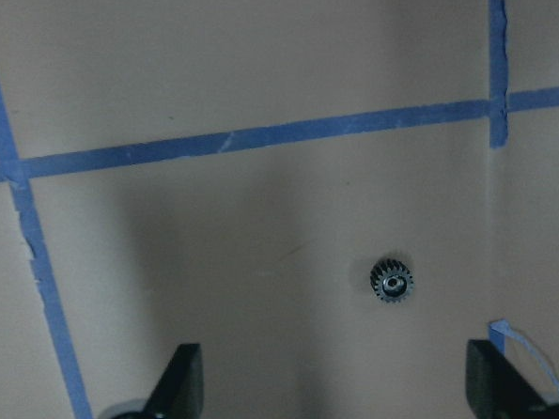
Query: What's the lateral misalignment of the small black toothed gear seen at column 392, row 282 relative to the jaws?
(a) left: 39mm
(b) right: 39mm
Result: b
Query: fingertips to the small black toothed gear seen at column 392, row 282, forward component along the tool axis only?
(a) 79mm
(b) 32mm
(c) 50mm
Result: a
